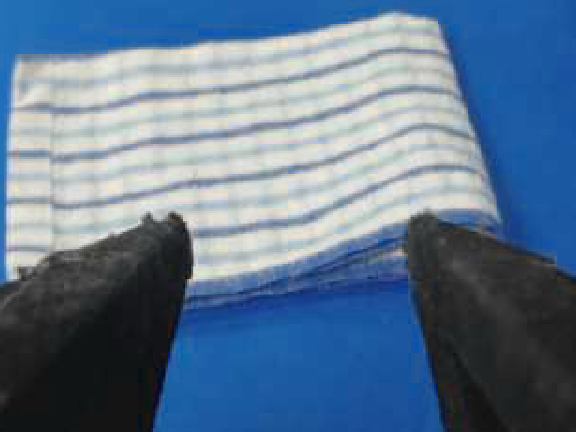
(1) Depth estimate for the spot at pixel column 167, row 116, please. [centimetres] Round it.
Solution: Roughly 51 cm
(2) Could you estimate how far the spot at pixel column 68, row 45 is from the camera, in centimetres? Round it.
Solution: Roughly 55 cm
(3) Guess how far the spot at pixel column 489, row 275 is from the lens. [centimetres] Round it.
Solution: Roughly 12 cm
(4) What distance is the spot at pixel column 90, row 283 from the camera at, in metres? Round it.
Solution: Roughly 0.12 m
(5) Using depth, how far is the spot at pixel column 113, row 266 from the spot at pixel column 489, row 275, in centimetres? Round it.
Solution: Roughly 4 cm
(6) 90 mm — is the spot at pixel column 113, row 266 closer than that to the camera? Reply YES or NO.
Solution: NO
